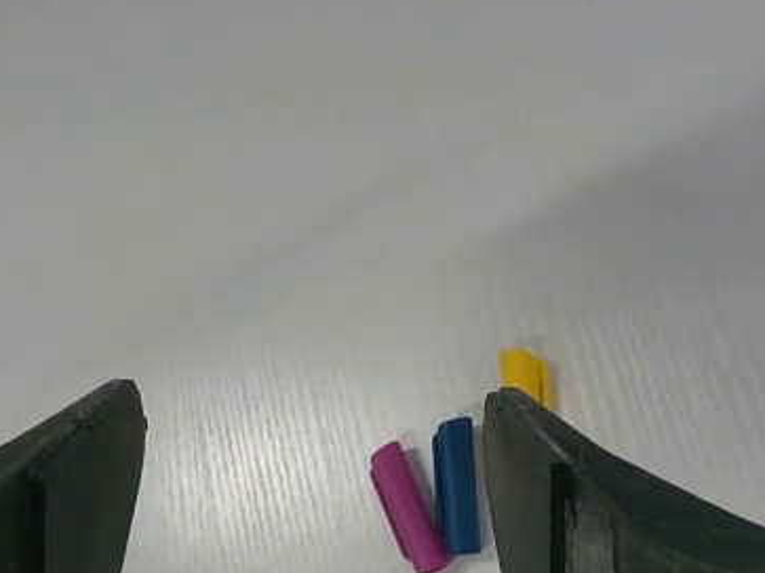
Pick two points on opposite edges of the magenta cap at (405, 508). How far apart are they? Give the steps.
Actual size ≈ 4.1 cm
Endpoints: (381, 448), (432, 571)
Apparent size = √((432 − 381)² + (571 − 448)²) = 133 px
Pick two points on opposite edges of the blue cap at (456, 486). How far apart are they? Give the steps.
Actual size ≈ 4.0 cm
Endpoints: (452, 420), (460, 552)
Apparent size = √((460 − 452)² + (552 − 420)²) = 132 px
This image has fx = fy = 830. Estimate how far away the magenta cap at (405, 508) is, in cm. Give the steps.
Depth = focal length × actual size ÷ apparent size = 830 × 4.1 ÷ 133 = 25.6 cm
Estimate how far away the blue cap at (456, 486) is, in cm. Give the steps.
Depth = focal length × actual size ÷ apparent size = 830 × 4.0 ÷ 132 = 25.2 cm
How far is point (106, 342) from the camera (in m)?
0.346
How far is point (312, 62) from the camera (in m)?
0.344
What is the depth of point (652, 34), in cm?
28.3
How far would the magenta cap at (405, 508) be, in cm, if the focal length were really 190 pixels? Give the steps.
Depth = focal length × actual size ÷ apparent size = 190 × 4.1 ÷ 133 = 5.9 cm
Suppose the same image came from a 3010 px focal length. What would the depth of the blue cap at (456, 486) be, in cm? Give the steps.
Depth = focal length × actual size ÷ apparent size = 3010 × 4.0 ÷ 132 = 91.2 cm
